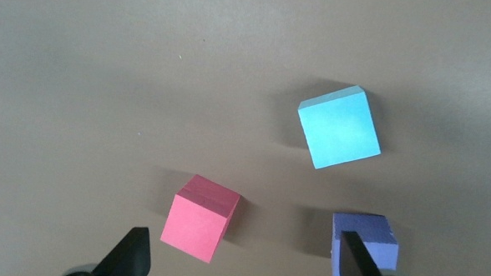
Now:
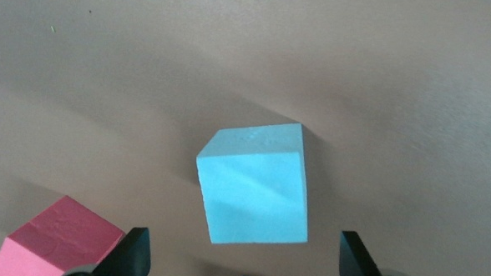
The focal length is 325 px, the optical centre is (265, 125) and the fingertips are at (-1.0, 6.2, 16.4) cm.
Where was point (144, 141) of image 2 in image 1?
[249, 122]
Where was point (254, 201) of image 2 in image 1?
[340, 131]
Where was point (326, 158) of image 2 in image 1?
[381, 106]
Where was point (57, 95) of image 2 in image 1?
[185, 102]
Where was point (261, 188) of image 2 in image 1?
[343, 121]
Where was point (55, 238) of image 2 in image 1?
[201, 196]
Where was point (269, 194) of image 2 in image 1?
[349, 124]
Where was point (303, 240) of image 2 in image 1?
[378, 153]
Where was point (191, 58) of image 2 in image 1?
[275, 56]
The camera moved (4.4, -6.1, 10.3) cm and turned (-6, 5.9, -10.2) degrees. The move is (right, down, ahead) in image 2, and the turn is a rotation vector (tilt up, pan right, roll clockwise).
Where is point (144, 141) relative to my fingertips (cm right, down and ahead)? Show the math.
Same point in image 1: (249, 122)
Lens distortion: small
With the camera's turn undone = (249, 122) rotated by (6, -5.9, 10.2) degrees = (219, 82)
Parallax in x = 219 - 144 = 75 px
Pixels from centre = 219 - 265 = -46 px
Depth = (focal length · move right - pixels from centre · move ahead) / parallax = (325 · 4.4 - (-46) · 10.3) / 75 = (1430 - (-473.8)) / 75 = 1903.8 / 75 = 25.4 cm
Right of the camera = (x - centre x) · depth / focal length = (144 - 265) · 25.4 / 325 = -9.5 cm
Down from the camera = (y - centre y) · depth / focal length = (141 - 125) · 25.4 / 325 = 1.3 cm
Offset = (right, down, depth) - fingertips = (-9.5, 1.3, 25.4) - (-1.0, 6.2, 16.4) = (-8.5, -4.9, 9.0) cm
Would the fingertips close on that exact spot? no
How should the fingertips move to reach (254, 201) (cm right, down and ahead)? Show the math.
Same point in image 1: (340, 131)
Lens distortion: small
With the camera's turn undone = (340, 131) rotated by (6, -5.9, 10.2) degrees = (306, 107)
Parallax in y = 107 - 201 = -94 px
Pixels from centre = 107 - 125 = -18 px
Depth = (focal length · move down - pixels from centre · move ahead) / parallax = (325 · (-6.1) - (-18) · 10.3) / (-94) = (-1982.5 - (-185.4)) / (-94) = -1797.1 / (-94) = 19.1 cm
Right of the camera = (x - centre x) · depth / focal length = (254 - 265) · 19.1 / 325 = -0.6 cm
Down from the camera = (y - centre y) · depth / focal length = (201 - 125) · 19.1 / 325 = 4.5 cm
Offset = (right, down, depth) - fingertips = (-0.6, 4.5, 19.1) - (-1.0, 6.2, 16.4) = (0.4, -1.7, 2.7) cm
Would the fingertips close on that exact spot? no
